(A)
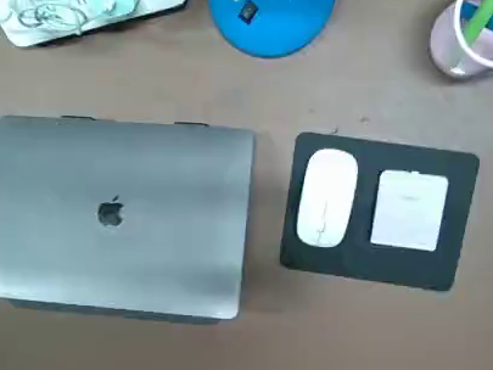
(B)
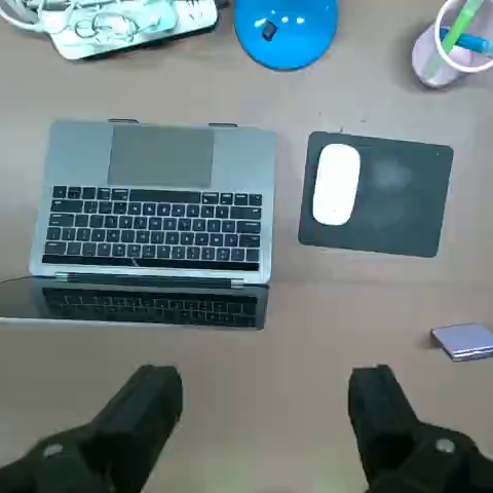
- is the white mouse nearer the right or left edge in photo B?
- Right
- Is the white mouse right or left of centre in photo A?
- Right
